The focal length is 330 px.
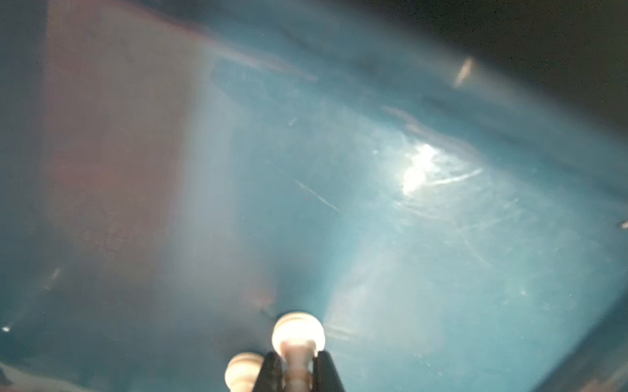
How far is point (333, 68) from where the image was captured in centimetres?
7.0

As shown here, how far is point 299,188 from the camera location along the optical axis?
3.35 inches

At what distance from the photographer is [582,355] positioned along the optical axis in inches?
4.35

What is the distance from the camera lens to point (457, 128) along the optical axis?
7.7 centimetres

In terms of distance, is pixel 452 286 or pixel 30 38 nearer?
pixel 30 38

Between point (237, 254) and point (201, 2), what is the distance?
0.060 m

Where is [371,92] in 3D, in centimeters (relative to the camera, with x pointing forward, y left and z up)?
(7.3, -1.2, 2.1)

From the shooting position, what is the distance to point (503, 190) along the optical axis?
0.279 feet

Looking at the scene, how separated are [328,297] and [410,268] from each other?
0.083ft

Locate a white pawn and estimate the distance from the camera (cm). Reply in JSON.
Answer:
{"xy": [299, 337], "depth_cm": 10.1}

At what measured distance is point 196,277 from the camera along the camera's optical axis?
98 millimetres

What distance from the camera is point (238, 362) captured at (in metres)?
0.110

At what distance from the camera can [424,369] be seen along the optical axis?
0.377 feet

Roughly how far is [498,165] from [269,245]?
6.1 centimetres

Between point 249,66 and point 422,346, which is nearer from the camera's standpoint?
point 249,66

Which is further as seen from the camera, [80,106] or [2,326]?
[2,326]

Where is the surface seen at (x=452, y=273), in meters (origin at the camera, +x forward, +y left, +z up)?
(0.097, -0.039, -0.020)

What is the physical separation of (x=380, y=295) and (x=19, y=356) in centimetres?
12.8
